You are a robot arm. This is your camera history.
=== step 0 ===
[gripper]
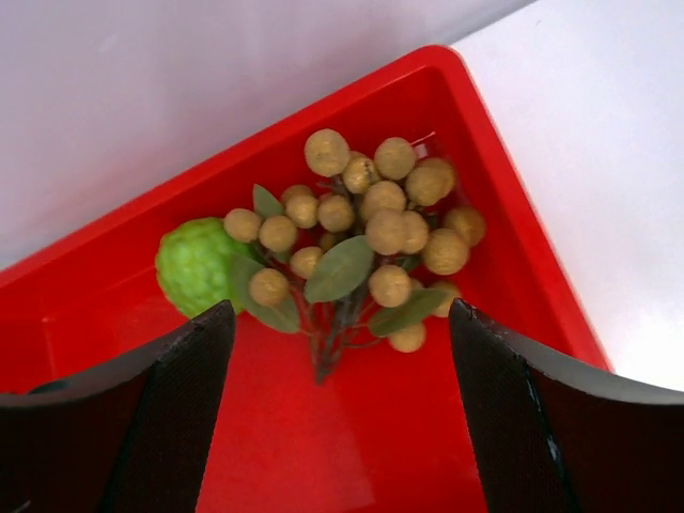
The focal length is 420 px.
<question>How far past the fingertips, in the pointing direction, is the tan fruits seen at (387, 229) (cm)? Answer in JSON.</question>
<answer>{"result_cm": 6.7}</answer>
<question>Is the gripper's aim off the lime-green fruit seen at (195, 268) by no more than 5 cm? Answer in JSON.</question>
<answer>{"result": false}</answer>
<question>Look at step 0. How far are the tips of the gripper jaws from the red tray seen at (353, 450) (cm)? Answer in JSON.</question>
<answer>{"result_cm": 18.3}</answer>
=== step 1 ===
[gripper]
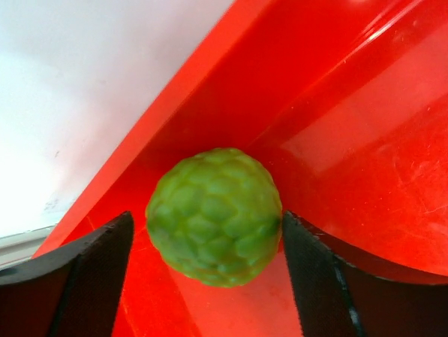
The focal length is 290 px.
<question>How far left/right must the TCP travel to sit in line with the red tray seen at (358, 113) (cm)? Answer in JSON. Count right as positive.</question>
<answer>{"right_cm": 7.9}</answer>
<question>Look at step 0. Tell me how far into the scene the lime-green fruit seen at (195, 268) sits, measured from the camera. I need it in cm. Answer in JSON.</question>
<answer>{"result_cm": 26.8}</answer>
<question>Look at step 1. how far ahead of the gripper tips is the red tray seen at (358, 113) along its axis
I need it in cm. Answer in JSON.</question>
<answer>{"result_cm": 3.8}</answer>
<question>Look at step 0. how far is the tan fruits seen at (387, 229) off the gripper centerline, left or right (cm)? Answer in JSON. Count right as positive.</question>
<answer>{"right_cm": 2.5}</answer>
